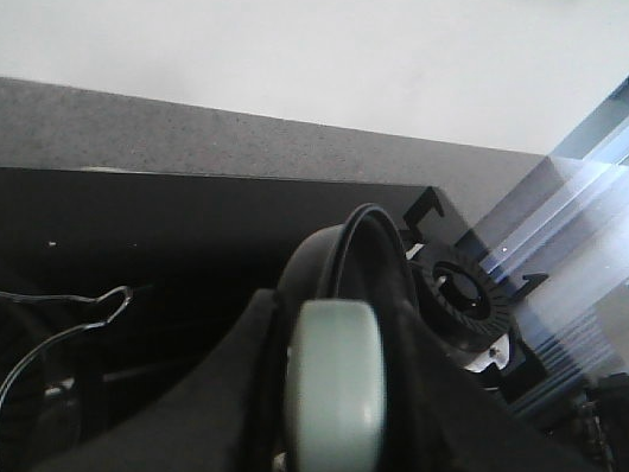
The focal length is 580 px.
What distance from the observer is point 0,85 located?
46.8 centimetres

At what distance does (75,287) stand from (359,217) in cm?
25.6

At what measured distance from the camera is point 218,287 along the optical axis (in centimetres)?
45.0

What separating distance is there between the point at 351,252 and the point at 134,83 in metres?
0.40

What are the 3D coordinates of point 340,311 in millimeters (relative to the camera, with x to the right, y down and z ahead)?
(4, 13, 102)

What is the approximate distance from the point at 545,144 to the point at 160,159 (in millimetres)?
769

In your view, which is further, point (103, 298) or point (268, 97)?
point (268, 97)

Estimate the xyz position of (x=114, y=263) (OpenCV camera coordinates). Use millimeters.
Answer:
(-139, 19, 416)

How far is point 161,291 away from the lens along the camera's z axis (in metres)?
0.42

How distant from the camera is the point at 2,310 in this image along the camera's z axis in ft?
1.06

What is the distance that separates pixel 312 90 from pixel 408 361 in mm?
582

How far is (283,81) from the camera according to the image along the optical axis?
614mm

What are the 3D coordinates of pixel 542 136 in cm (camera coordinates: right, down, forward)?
(40.6, -17.6, 101.7)

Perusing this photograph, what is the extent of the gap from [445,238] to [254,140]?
0.26m

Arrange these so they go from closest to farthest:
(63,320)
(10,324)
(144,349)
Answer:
(10,324)
(63,320)
(144,349)

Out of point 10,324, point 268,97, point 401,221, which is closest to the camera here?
point 10,324

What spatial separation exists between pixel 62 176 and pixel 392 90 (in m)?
0.41

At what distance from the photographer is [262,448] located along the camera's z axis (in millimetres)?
88

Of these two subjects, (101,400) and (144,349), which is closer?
(101,400)

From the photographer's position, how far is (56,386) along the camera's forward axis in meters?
0.32

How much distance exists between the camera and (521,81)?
83.4 centimetres

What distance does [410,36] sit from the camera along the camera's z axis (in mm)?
644

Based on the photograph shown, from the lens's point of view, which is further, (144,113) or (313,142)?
(313,142)
